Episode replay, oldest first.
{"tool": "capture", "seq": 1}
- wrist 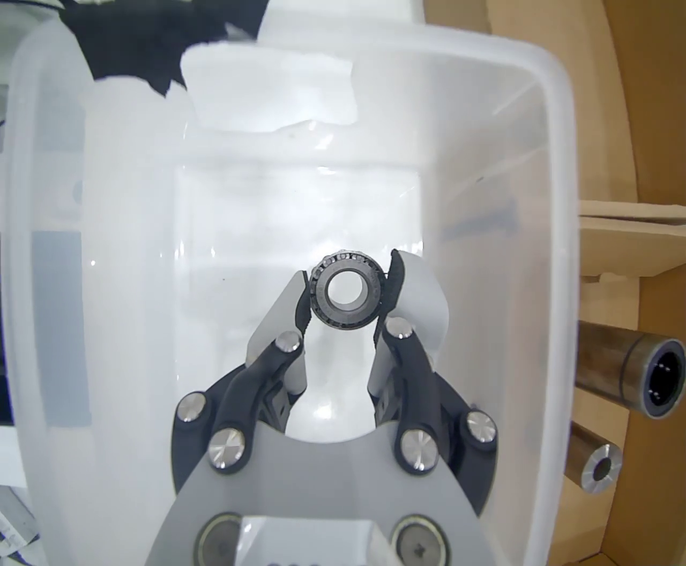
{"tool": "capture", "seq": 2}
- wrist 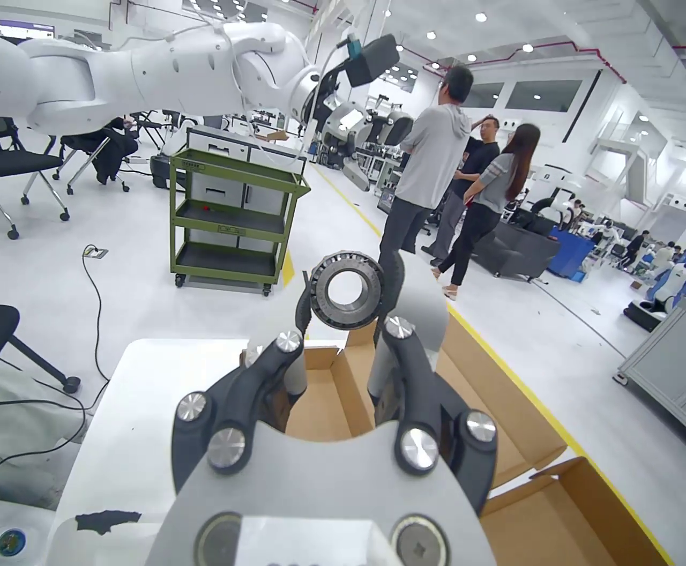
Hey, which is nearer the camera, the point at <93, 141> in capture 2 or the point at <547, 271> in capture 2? the point at <93, 141> in capture 2
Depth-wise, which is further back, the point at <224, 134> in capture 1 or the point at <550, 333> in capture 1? the point at <224, 134> in capture 1
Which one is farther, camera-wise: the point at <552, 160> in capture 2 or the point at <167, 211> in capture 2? the point at <552, 160> in capture 2
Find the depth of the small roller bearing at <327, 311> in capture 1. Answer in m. 0.121m
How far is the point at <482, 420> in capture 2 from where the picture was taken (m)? 0.066m
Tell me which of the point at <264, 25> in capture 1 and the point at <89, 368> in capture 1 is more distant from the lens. the point at <89, 368> in capture 1
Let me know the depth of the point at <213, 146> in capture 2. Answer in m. 1.474m
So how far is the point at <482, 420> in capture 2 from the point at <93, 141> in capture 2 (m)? 3.139m
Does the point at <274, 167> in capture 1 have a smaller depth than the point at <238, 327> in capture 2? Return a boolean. true
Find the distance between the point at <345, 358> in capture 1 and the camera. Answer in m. 0.179m
